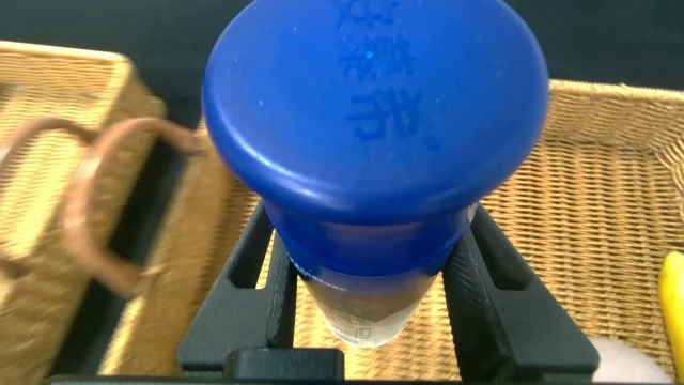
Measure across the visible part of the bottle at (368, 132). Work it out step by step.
Physical size ≈ 5.0 cm
Opposite edges: (226, 29), (470, 205)
Apparent size = √((470 − 226)² + (205 − 29)²) = 301 px
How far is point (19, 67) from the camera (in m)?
0.356
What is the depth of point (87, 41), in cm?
41.6
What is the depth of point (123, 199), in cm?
32.5
